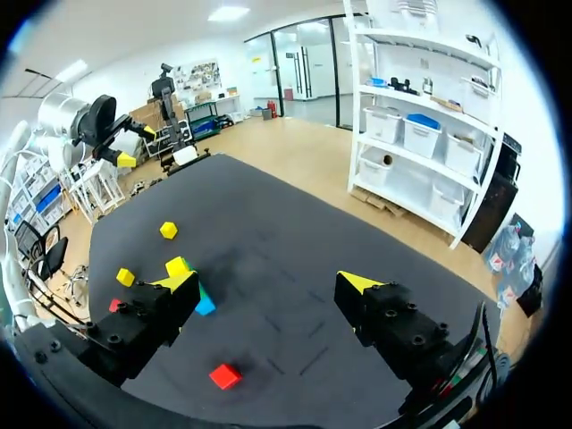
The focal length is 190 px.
Input: Is point (155,148) nearer the camera than point (416,117) is? (yes/no)
Output: no
Input: From this vantage point, how far off is point (337,101)? Tell me briefly.
Output: The distance between the lens and point (337,101) is 109 inches.
Input: Report the depth value at point (224,105). Tell me briefly.
Output: Point (224,105) has a depth from the camera of 147 inches.
